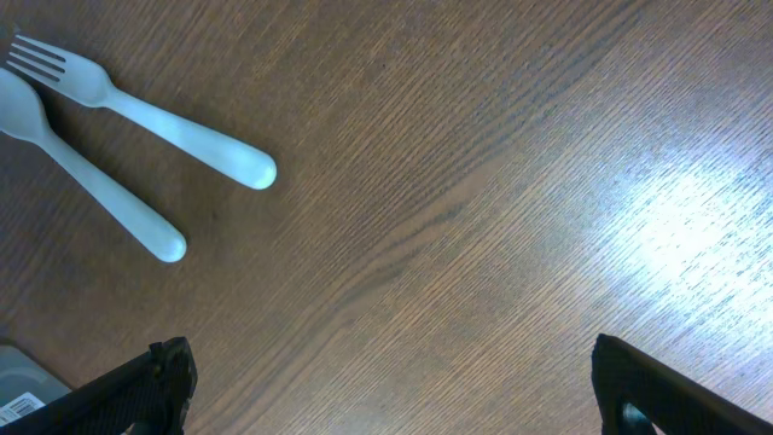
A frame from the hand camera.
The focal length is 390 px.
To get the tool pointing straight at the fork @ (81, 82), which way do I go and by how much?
Roughly 0.17 metres to the left and 0.05 metres up.
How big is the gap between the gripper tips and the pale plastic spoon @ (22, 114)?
0.27 metres.
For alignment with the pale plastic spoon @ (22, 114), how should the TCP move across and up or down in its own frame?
In gripper coordinates, pointing the fingers straight at the pale plastic spoon @ (22, 114) calls for a shift of 0.21 metres to the left and 0.03 metres up.
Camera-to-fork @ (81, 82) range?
Depth: 0.22 metres.
